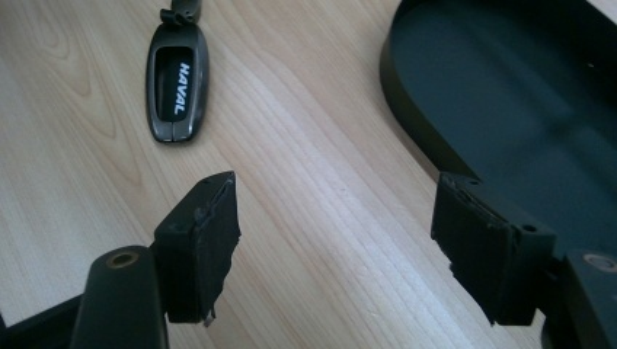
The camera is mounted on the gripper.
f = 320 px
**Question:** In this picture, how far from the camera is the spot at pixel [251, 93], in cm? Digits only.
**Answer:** 22.5

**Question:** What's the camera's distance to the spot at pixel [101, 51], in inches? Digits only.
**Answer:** 9.0

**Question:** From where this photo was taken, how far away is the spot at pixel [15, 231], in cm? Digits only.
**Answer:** 19.2

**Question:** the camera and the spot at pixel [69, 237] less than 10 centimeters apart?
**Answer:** No.

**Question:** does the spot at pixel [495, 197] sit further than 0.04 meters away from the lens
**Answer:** Yes.

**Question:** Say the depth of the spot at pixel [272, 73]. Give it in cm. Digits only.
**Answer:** 23.0

